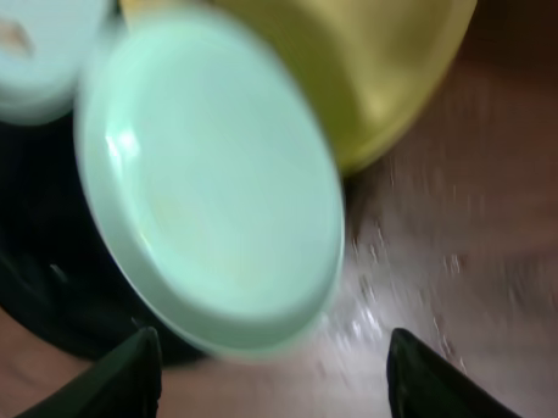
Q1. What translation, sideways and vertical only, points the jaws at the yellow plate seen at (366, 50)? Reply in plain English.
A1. Aiming the tool tip at the yellow plate without moving forward requires 4.6 centimetres to the right and 6.6 centimetres up.

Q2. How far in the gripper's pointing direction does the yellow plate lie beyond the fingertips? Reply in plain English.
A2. Only counting the approach direction, the yellow plate is forward of the fingertip plane by 13.7 centimetres.

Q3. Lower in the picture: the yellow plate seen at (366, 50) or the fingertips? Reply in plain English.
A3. In the picture, the fingertips appear lower than the yellow plate seen at (366, 50).

